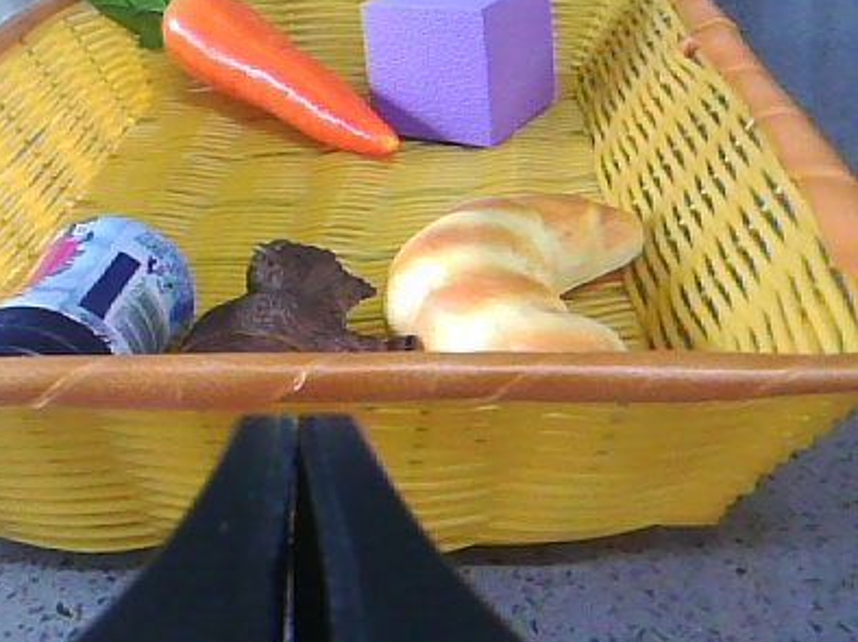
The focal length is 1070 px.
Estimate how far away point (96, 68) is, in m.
0.508
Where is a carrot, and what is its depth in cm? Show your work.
Pixel: (216, 38)
Opposite edges: (212, 84), (264, 20)
Apparent size = √((264 - 212)² + (84 - 20)²) = 82 px
Actual size ≈ 3.8 cm
Distance = focal length × actual size / apparent size = 1070 × 3.8 / 82 = 49.6 cm
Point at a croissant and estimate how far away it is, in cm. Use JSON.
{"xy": [477, 284], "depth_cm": 28.2}
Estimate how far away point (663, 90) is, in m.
0.393
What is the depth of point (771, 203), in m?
0.272
